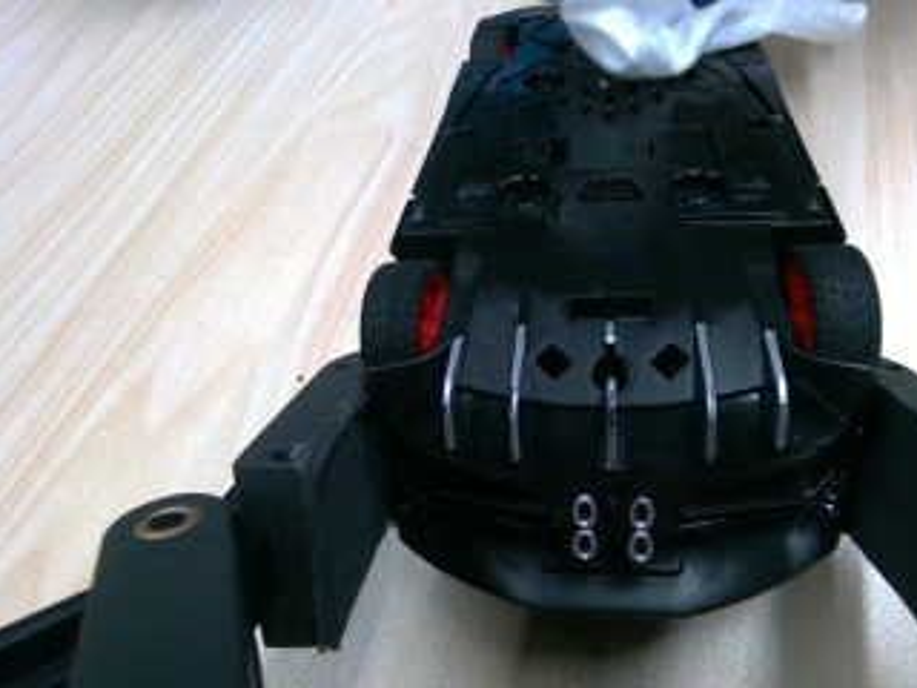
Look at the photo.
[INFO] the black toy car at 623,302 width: 5.9 cm
